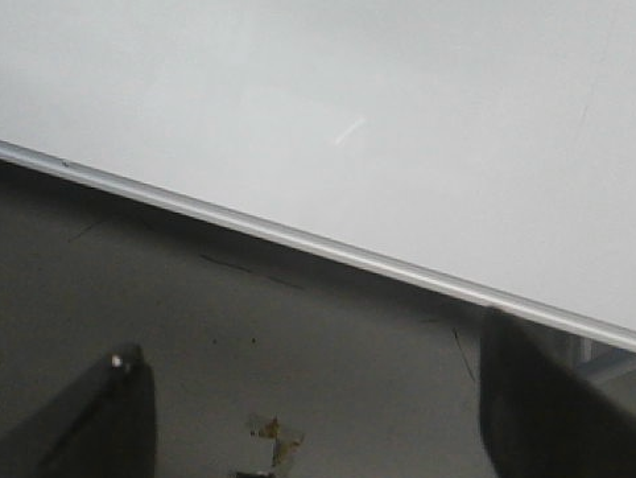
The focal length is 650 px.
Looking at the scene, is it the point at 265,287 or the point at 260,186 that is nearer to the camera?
the point at 260,186

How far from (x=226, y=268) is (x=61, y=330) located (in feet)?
1.005

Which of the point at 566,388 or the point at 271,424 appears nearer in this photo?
the point at 566,388

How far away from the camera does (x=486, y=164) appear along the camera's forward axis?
426 mm

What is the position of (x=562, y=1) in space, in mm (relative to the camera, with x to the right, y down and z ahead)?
(135, -131, 358)

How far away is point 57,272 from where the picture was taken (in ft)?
3.924

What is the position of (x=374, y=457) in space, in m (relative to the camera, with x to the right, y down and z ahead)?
(0.092, 0.359, 1.097)

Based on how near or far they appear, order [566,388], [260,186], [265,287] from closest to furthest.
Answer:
[566,388], [260,186], [265,287]

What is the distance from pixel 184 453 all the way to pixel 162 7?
845 mm

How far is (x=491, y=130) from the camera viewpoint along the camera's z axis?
1.352 ft

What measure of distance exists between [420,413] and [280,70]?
0.840 metres

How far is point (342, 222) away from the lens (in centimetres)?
48.0

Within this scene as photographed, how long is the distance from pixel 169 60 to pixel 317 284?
0.803 meters

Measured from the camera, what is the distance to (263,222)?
0.497m

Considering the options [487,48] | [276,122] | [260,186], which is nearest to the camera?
[487,48]

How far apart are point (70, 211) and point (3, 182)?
15.0cm

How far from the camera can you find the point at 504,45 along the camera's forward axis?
379 millimetres

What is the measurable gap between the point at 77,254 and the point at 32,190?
167 millimetres

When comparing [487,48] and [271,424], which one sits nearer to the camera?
[487,48]

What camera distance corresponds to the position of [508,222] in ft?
1.470

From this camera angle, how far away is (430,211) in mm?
457

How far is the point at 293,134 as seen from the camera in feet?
1.465

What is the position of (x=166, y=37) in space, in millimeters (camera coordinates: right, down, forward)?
(-101, -134, 427)
